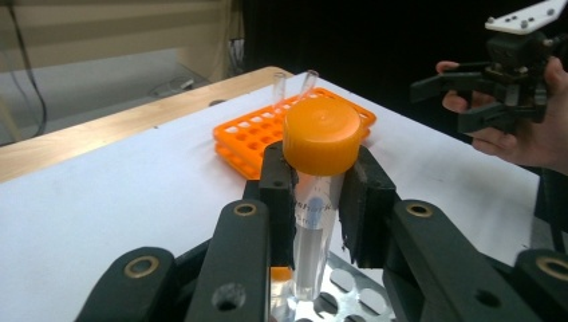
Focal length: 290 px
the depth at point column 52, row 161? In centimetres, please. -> Roughly 38.3 cm from the viewpoint.
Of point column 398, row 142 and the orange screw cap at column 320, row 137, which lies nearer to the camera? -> Closer: the orange screw cap at column 320, row 137
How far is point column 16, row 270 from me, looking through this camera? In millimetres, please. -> 251 mm or so.
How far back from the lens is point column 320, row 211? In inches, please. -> Its depth is about 3.7 in.
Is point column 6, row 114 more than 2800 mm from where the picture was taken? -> No.
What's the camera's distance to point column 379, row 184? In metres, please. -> I'd estimate 0.078 m.
